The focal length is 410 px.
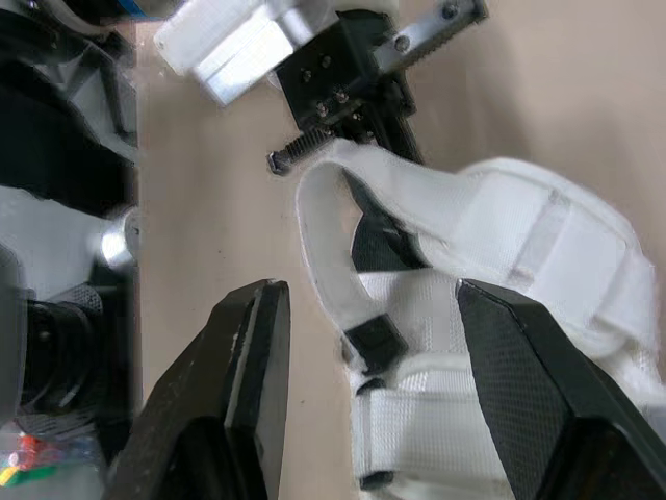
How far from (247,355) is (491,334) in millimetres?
49

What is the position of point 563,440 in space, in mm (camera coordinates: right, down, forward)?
(34, 27, 59)

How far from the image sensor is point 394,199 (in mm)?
142

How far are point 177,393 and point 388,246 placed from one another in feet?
0.376

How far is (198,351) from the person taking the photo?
6.7 cm

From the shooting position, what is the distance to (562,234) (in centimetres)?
12.7

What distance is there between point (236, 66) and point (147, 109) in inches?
10.34

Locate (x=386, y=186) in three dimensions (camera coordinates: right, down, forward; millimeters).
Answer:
(19, -24, 143)

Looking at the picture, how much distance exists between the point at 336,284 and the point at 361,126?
63 millimetres

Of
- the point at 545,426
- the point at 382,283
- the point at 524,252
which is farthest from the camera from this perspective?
the point at 382,283

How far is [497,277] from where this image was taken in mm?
127

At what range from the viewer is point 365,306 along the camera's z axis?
0.157m

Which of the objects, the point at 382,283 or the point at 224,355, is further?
the point at 382,283

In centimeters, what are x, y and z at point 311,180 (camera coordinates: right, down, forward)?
(-0.9, -3.0, 16.6)

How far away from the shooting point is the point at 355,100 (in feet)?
0.477

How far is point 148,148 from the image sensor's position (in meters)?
0.325

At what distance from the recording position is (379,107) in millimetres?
153

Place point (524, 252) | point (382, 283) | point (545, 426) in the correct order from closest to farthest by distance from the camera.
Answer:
1. point (545, 426)
2. point (524, 252)
3. point (382, 283)

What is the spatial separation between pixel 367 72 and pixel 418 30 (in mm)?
25

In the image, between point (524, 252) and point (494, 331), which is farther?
point (524, 252)

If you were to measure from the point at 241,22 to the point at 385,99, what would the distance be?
0.193 feet

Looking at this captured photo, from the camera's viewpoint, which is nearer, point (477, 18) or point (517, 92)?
point (477, 18)

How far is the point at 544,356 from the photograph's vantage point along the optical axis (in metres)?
0.066
